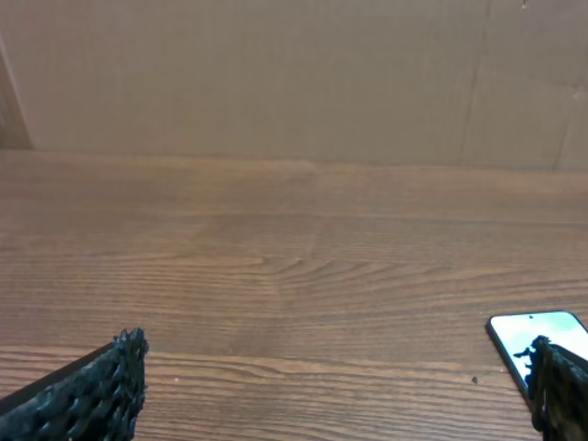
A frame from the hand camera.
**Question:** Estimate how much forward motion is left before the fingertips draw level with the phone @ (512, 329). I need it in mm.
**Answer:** 178

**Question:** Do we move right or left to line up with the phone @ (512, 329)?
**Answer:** right

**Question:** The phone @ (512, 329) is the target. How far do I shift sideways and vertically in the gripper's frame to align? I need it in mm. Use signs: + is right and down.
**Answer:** [136, 148]

